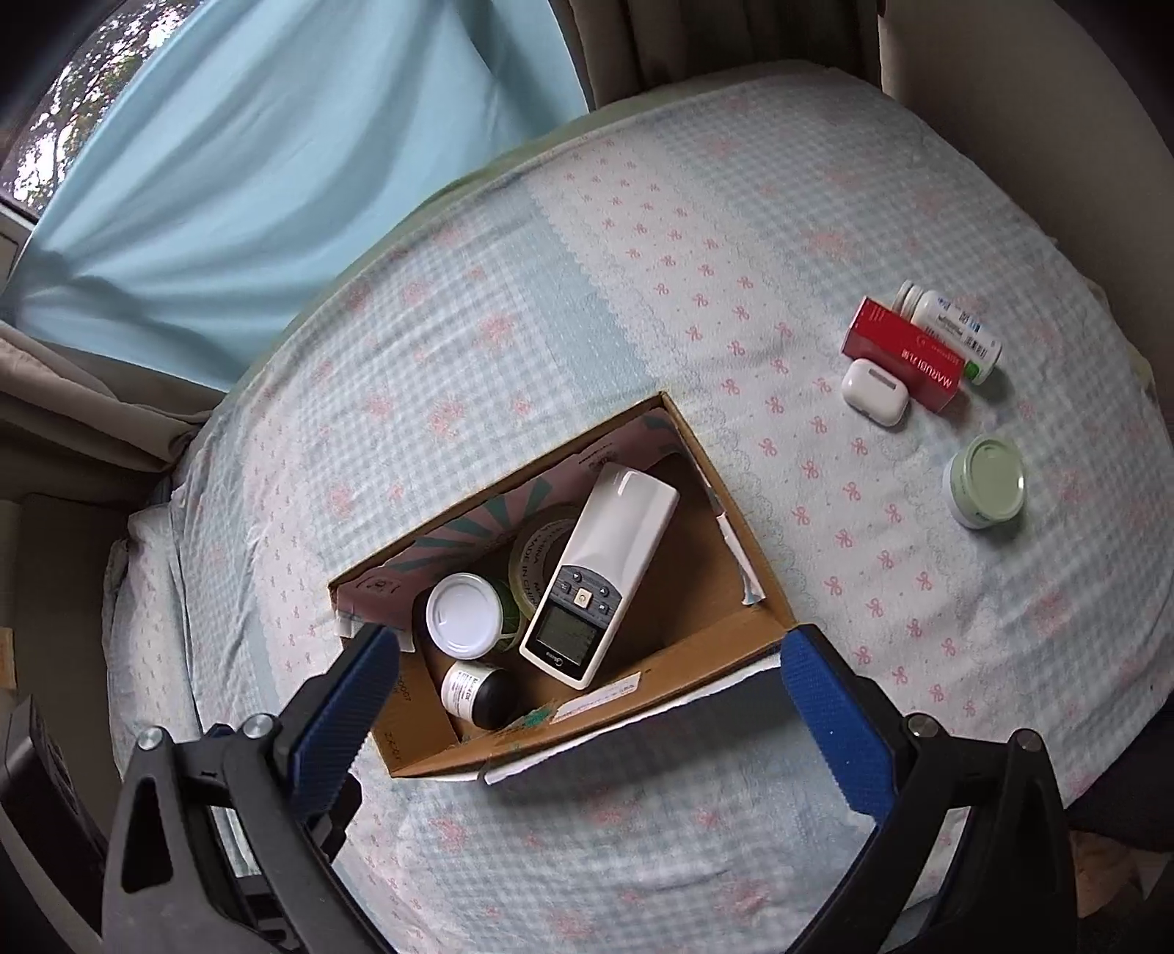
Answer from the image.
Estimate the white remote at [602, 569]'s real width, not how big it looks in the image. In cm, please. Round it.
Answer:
6 cm
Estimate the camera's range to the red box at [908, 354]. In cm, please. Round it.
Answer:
28 cm
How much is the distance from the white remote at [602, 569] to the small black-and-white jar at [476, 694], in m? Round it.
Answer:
0.15 m
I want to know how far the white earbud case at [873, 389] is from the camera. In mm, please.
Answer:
310 mm
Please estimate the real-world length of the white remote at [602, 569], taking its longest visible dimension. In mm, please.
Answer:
160 mm
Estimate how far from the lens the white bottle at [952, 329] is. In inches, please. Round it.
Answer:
10 in
